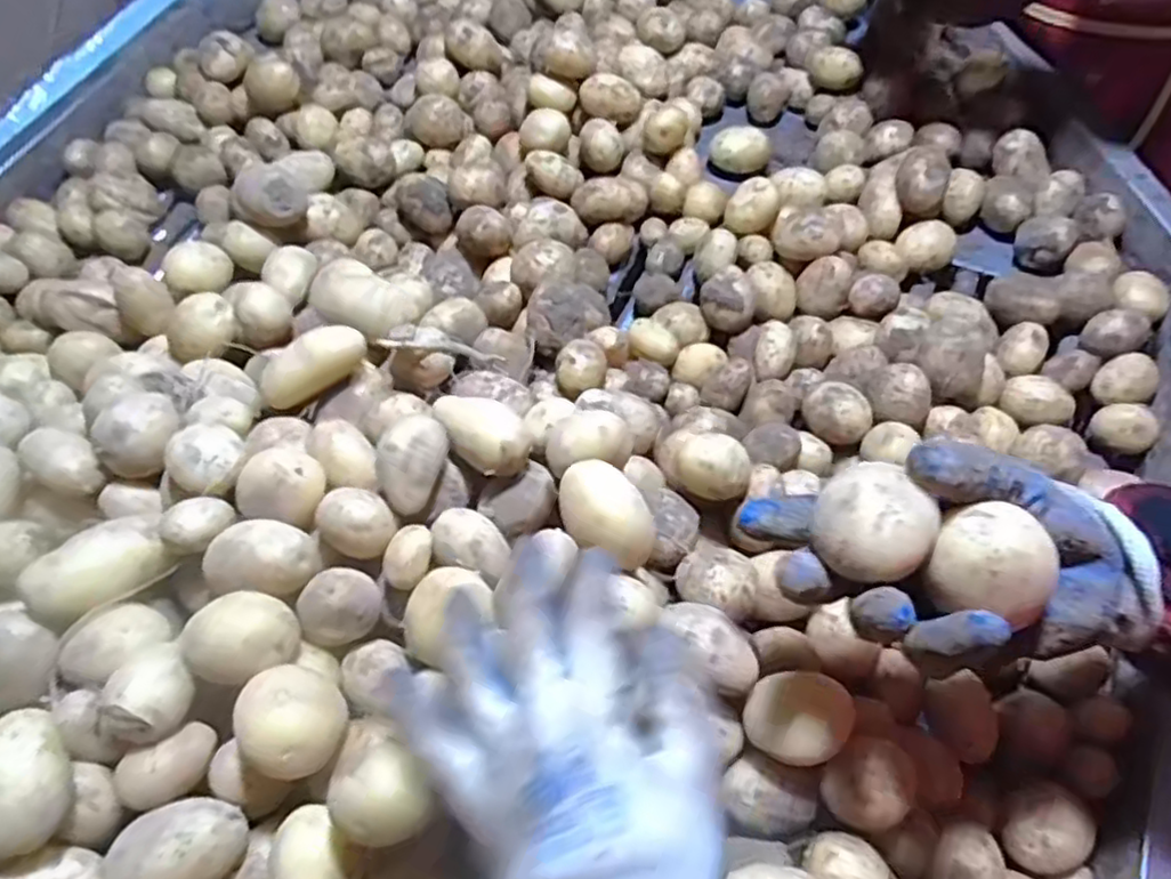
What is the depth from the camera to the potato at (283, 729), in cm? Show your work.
Opposite edges: (290, 664), (290, 781)
Real size across the view ≈ 5.4 cm
Size in the image = 781 − 664 = 117 px
Focal length ≈ 760 px
Distance from the camera = focal length × real size / size in the image = 760 × 5.4 / 117 = 35.1 cm
